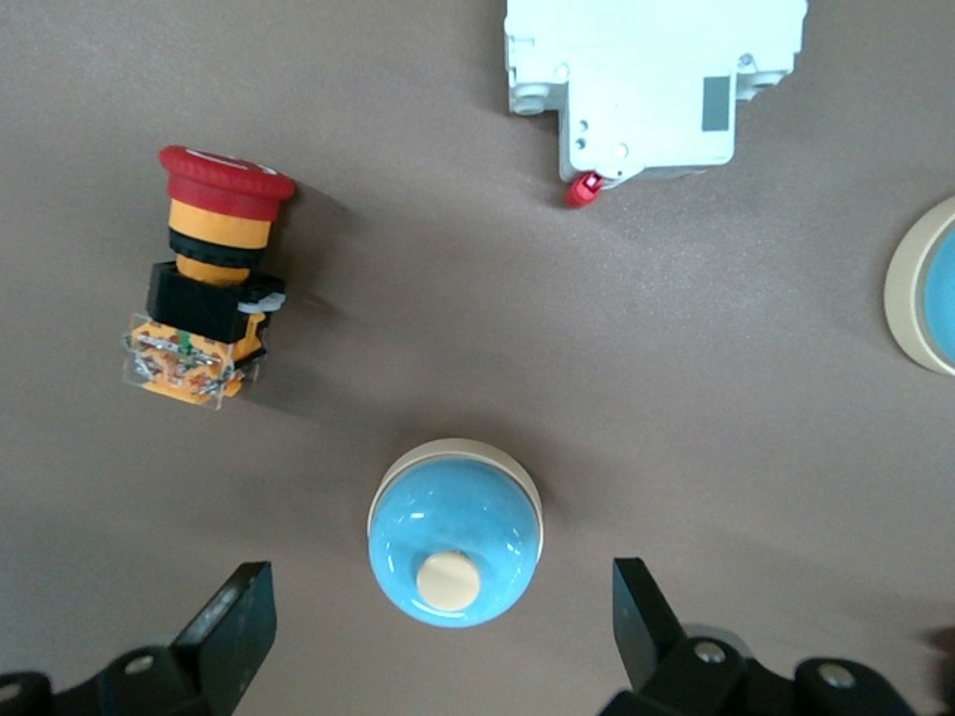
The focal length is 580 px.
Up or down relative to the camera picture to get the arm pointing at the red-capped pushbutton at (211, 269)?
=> up
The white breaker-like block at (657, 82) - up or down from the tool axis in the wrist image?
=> up
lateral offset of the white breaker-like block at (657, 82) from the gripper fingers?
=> right 0.058 m
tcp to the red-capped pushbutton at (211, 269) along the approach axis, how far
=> about 0.023 m
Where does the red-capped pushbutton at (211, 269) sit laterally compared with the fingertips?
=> left 0.071 m
